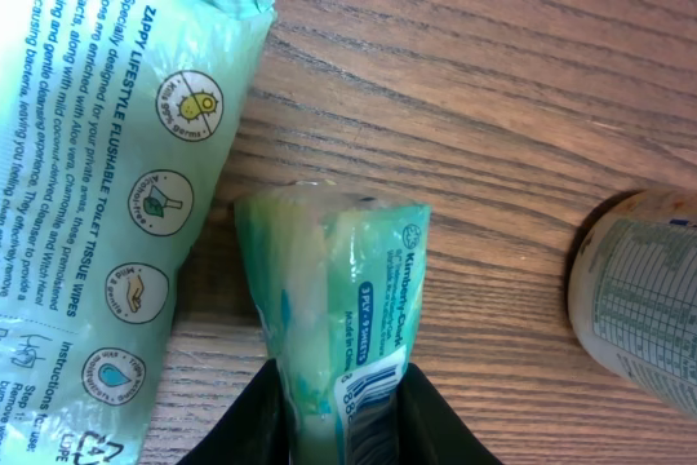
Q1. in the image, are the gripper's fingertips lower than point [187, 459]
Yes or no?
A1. No.

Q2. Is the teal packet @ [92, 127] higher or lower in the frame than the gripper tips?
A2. Higher.

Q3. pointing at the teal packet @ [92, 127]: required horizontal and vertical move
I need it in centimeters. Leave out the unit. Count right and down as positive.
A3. (-4.6, -5.7)

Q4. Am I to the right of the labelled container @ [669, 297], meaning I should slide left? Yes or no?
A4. No.

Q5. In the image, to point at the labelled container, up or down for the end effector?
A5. up

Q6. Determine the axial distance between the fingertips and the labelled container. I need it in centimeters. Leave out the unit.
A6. 1.9

